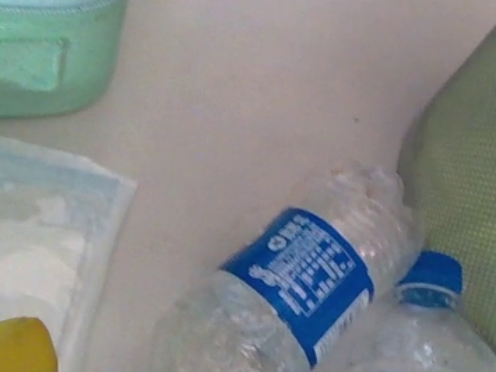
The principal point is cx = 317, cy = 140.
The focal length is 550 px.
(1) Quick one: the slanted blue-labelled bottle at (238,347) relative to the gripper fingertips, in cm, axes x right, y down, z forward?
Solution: (-3.0, 3.8, 10.0)
